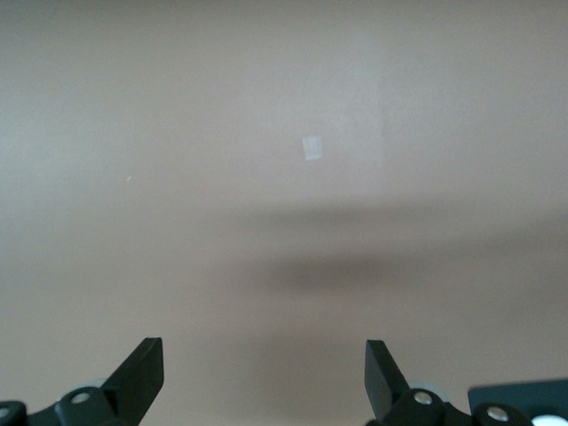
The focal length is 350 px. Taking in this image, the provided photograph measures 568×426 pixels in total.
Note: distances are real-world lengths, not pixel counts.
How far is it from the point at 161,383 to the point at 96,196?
46.4cm

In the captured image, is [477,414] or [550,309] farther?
[550,309]

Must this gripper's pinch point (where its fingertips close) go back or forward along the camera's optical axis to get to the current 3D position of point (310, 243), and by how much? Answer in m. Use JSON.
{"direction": "forward", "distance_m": 0.327}

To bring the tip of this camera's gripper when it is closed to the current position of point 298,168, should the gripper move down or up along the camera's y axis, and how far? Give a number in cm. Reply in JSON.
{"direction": "up", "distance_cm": 12.9}

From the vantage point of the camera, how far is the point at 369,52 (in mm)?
434

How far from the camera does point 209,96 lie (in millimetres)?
475

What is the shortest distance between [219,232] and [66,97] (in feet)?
1.00

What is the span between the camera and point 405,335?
49.3 centimetres

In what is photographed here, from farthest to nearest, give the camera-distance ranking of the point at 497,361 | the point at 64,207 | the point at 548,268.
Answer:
the point at 64,207
the point at 497,361
the point at 548,268

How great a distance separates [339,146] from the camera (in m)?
0.46

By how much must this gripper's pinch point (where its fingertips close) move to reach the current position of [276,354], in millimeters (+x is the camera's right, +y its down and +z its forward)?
(-6, 150, 366)

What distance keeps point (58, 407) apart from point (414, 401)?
0.350 ft

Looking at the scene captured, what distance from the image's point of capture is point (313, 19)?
0.44 meters

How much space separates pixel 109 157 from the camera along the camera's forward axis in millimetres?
515

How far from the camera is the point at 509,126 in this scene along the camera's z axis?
425mm

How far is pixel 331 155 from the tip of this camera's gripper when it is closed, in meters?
0.34

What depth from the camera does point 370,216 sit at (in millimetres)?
472

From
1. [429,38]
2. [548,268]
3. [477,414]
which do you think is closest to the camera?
[477,414]

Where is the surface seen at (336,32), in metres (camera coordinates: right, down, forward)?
(0.064, -0.235, 0.435)

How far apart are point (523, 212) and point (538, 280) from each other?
0.09 m

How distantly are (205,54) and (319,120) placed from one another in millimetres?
179

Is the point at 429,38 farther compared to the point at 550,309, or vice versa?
the point at 550,309

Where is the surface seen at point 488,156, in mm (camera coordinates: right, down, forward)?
(257, -77, 435)

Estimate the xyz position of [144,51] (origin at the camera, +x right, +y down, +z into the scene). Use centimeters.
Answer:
(-19.9, -23.1, 47.7)

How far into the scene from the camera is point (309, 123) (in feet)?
1.51

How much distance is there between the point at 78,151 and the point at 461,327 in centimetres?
61.9
